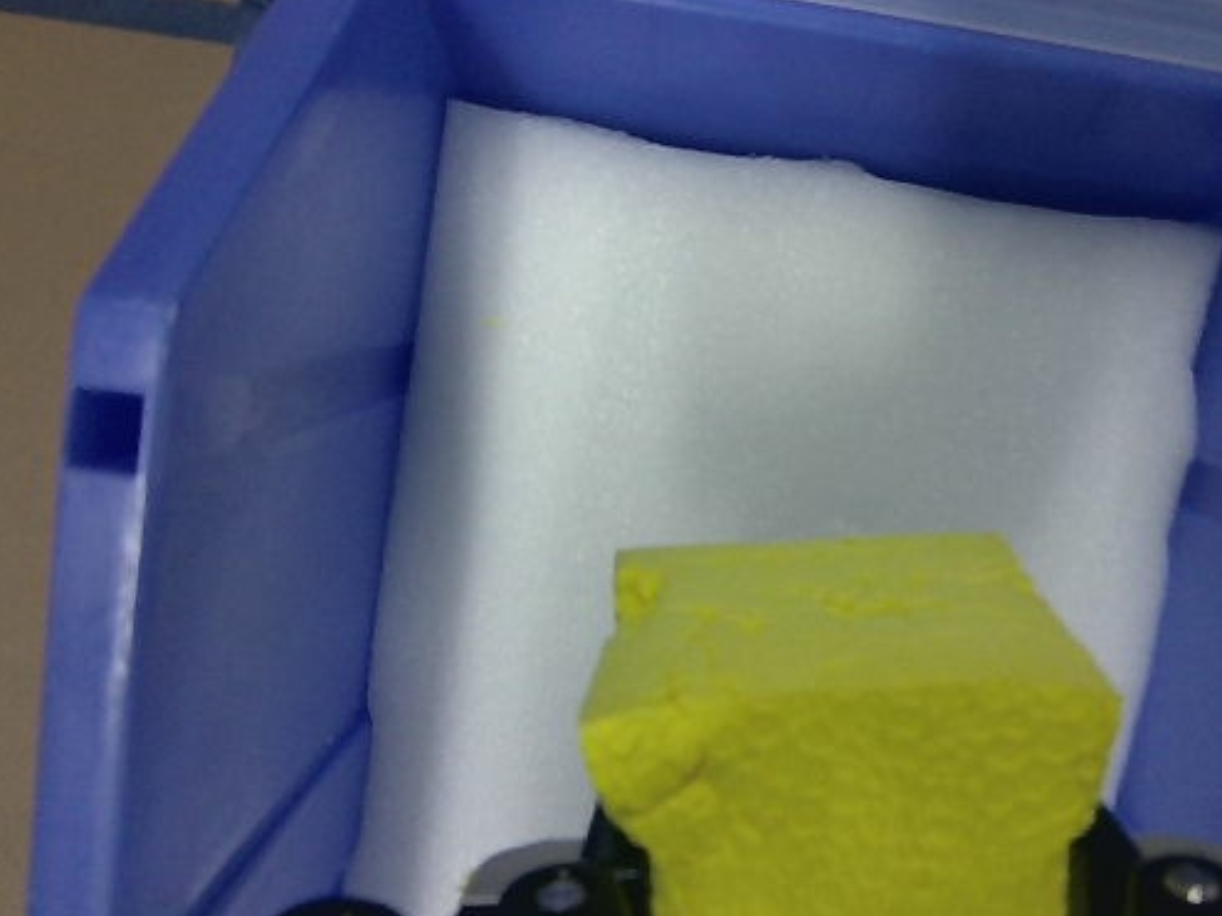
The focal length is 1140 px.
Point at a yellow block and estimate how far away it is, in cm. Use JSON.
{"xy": [847, 739], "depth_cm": 12.0}
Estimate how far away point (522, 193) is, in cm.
24.6
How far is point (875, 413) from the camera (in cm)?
25.3
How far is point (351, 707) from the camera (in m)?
0.250
